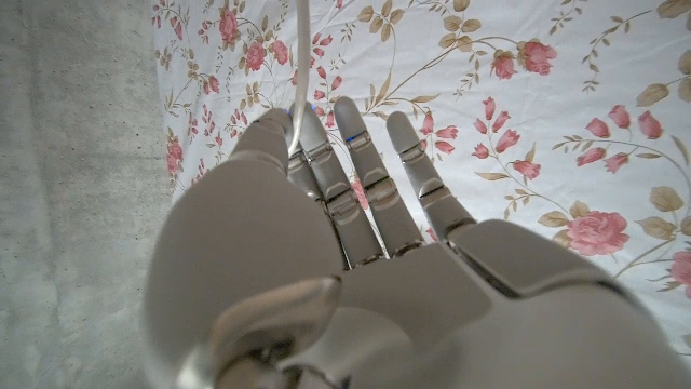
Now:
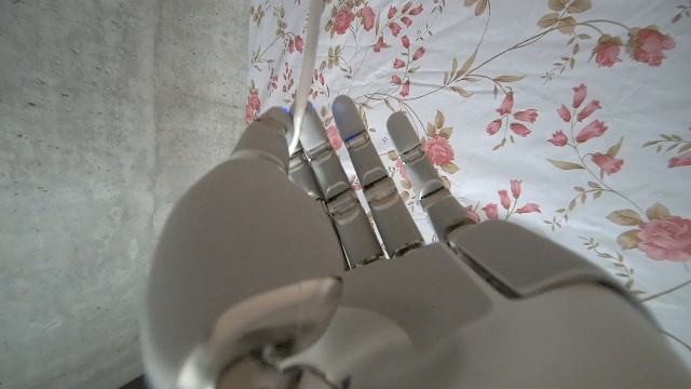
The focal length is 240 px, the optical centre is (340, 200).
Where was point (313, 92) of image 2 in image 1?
[238, 133]
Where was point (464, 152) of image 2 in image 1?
[398, 176]
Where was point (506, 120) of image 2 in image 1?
[431, 139]
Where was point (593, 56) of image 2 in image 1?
[493, 70]
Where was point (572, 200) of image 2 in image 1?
[505, 209]
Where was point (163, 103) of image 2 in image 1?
[54, 170]
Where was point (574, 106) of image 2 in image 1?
[488, 118]
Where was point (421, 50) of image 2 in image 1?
[338, 79]
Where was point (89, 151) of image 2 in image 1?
out of view
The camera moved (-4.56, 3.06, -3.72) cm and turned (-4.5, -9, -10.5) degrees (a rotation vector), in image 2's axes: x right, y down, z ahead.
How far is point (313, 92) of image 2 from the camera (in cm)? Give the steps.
In image 1: (238, 133)
Lens distortion: small, but non-square pixels can throw off triangulation
Depth ≈ 59.0 cm
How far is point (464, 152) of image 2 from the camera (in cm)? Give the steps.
In image 1: (398, 176)
Lens distortion: small
With the camera's turn undone = (398, 176) rotated by (4.5, 9, 10.5) degrees = (446, 170)
Disparity in x = 446 - 464 = -18 px
Pixels from centre = 446 - 340 = 106 px
Depth = (focal length · move right - pixels from centre · move ahead) / disparity = (240 · (-4.56) - 106 · (-3.72)) / (-18) = (-1094.4 - (-394.32)) / (-18) = -700.08 / (-18) = 38.9 cm
